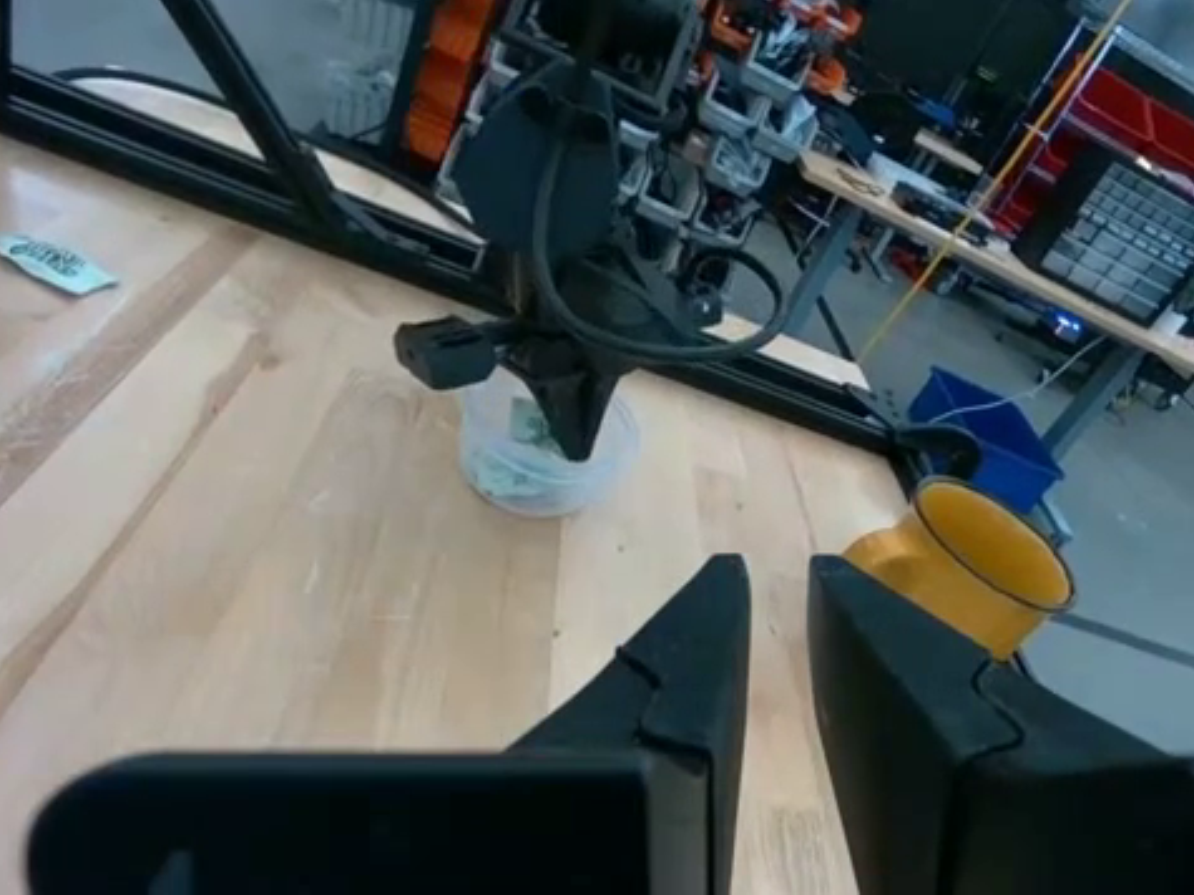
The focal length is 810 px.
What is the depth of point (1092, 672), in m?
2.341
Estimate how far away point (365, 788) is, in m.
0.034
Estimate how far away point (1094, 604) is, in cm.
267.7
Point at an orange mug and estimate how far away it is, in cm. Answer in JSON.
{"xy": [938, 554], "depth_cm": 44.9}
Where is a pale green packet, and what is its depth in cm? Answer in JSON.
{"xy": [46, 262], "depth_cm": 44.6}
